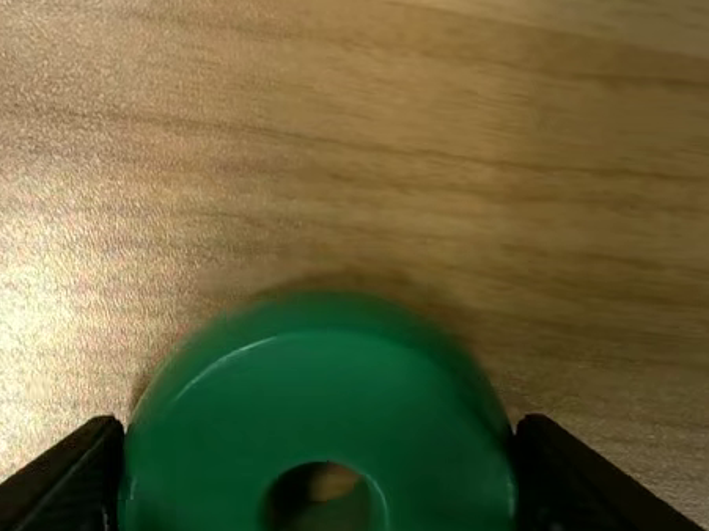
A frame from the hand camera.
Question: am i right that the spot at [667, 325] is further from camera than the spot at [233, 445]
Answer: yes

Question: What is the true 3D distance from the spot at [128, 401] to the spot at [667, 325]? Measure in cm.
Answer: about 9 centimeters

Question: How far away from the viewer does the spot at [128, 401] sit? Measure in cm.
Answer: about 10 centimeters

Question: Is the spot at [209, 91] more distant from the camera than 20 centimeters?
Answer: no

